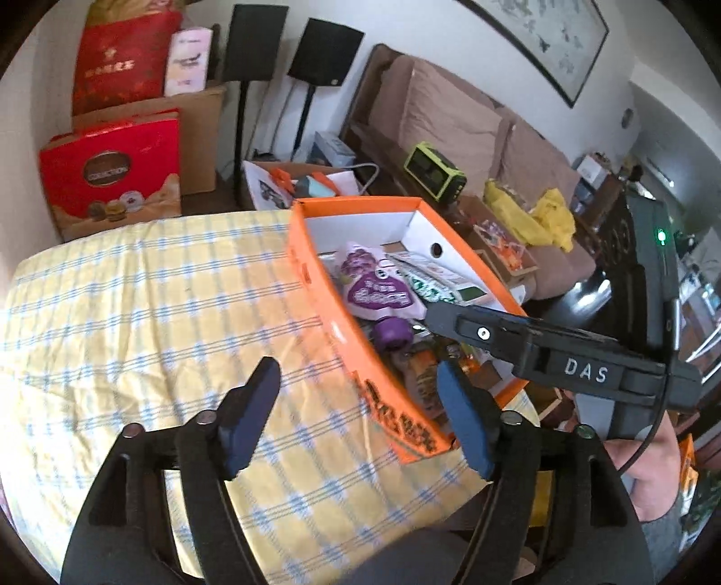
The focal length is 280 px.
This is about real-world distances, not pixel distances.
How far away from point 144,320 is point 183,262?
0.260ft

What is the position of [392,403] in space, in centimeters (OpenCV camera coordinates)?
(2.3, 7.4, 17.0)

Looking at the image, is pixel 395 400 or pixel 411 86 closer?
pixel 395 400

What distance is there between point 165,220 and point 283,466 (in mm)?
300

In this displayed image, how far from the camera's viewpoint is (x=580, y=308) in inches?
64.70

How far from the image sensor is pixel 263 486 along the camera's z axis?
0.494 ft

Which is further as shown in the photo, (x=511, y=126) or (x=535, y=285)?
(x=511, y=126)

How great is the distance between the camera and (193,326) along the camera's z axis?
8.38 inches

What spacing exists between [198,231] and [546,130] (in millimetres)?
2108

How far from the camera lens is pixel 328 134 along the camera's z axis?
3.172 feet

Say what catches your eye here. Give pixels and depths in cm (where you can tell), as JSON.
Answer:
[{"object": "yellow checked tablecloth", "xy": [135, 324], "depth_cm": 18.9}, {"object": "orange box", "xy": [329, 311]}, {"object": "sofa", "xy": [473, 126], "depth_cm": 87.9}, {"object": "purple jelly pouch", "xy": [376, 288], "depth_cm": 24.4}]

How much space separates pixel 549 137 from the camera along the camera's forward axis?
141.8cm

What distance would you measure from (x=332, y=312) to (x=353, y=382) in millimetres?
69

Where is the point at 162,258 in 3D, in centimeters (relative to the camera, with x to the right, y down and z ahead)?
(-20.8, -3.4, 24.2)

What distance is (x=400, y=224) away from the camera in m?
0.357

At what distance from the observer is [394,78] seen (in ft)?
2.547

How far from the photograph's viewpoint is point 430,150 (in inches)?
22.73
